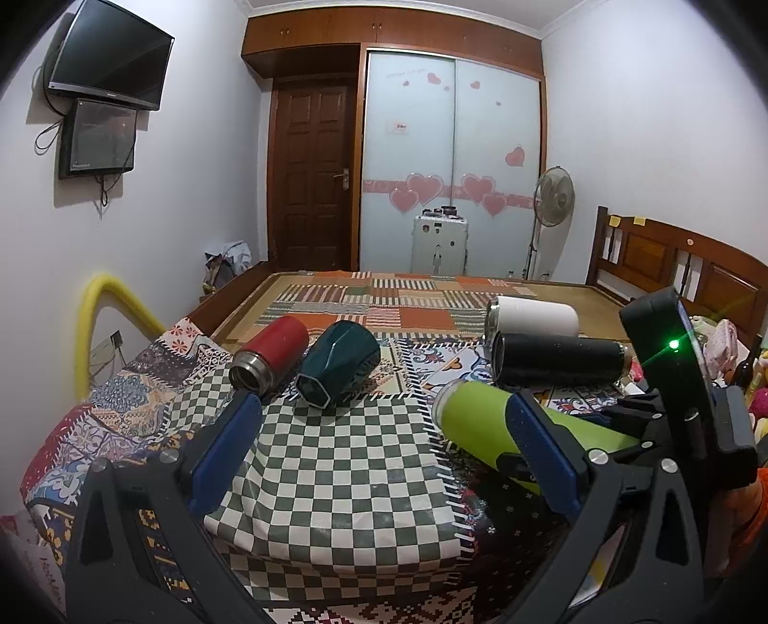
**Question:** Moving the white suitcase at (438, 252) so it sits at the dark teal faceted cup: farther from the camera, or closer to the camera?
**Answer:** closer

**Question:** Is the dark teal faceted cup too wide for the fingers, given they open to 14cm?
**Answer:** No.

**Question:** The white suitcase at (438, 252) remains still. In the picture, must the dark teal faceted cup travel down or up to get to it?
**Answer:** up

